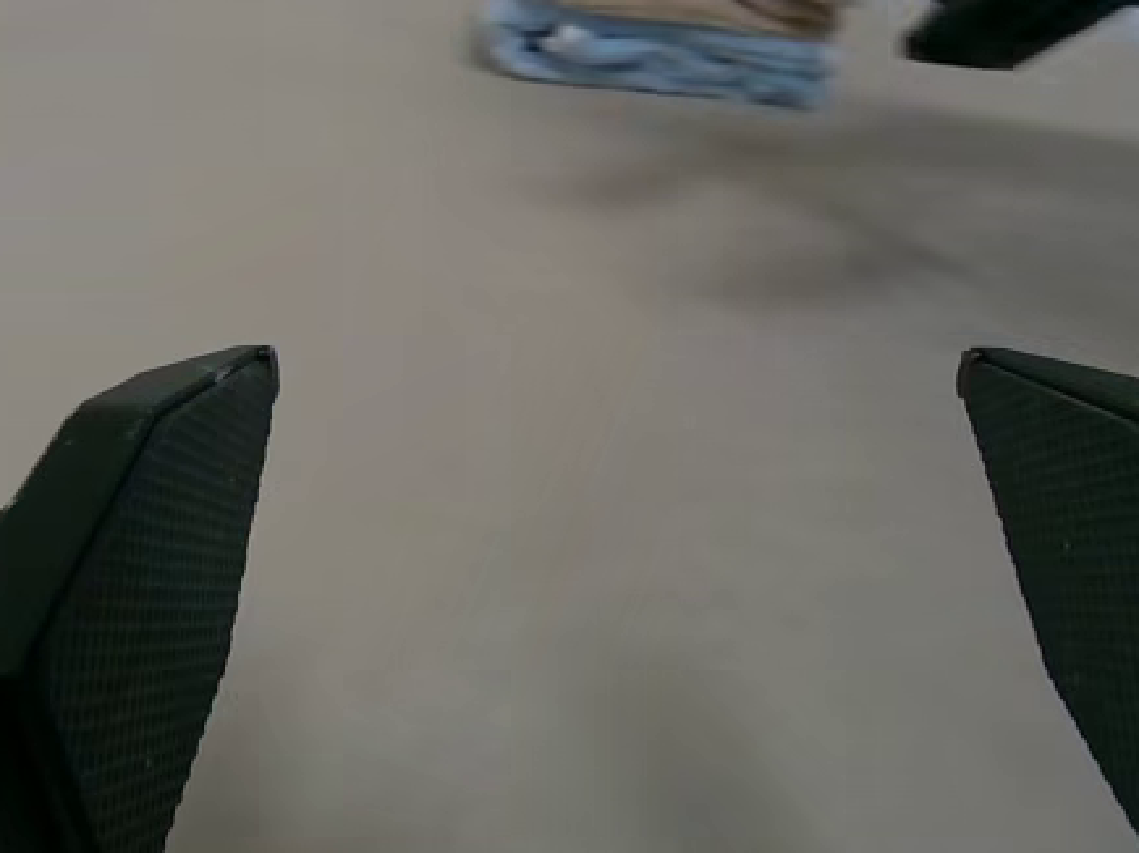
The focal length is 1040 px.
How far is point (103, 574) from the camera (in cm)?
6.6
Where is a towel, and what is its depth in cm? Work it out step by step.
Position in the image: (548, 43)
Edge pixels: (486, 17), (825, 97)
Span in pixels = √((825 - 486)² + (97 - 17)²) = 348 px
Real span ≈ 15.0 cm
Distance from the camera = focal length × real span / span in pixels = 1040 × 15.0 / 348 = 44.8 cm
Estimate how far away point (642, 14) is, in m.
0.427
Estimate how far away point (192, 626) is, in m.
0.079
